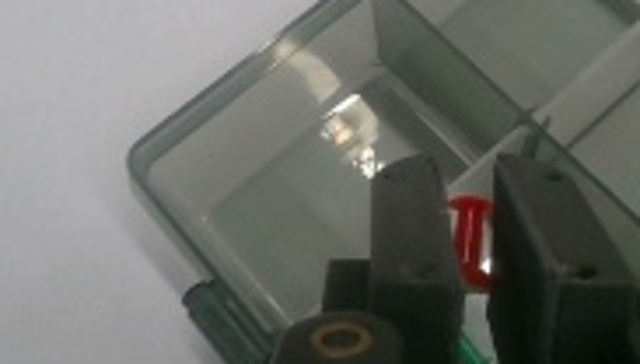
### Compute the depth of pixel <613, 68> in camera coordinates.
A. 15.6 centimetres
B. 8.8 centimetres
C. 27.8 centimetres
A

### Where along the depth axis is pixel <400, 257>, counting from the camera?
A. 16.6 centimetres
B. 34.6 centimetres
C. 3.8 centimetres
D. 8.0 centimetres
D

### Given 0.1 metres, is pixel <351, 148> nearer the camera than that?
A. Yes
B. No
B

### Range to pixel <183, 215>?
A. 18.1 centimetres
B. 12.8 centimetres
A

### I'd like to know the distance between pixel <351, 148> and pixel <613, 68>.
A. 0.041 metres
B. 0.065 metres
B

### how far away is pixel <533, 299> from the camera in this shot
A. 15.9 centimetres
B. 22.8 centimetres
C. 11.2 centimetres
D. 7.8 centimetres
D

